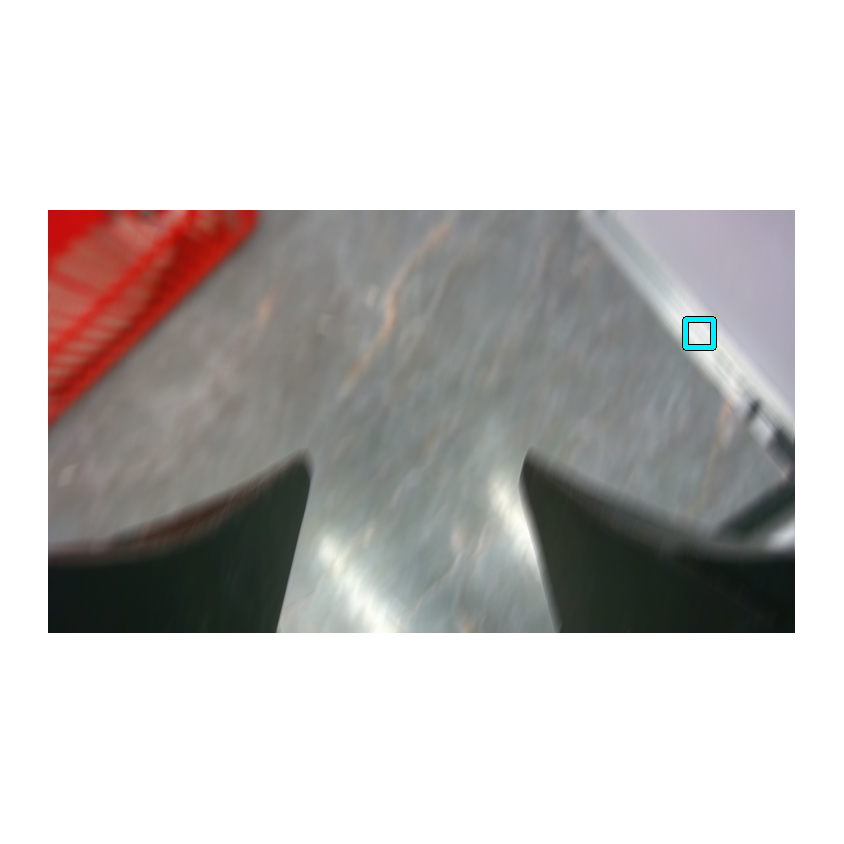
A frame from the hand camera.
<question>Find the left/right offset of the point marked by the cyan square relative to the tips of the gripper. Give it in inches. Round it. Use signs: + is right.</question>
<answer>9</answer>
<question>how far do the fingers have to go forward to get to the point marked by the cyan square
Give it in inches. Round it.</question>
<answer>7</answer>
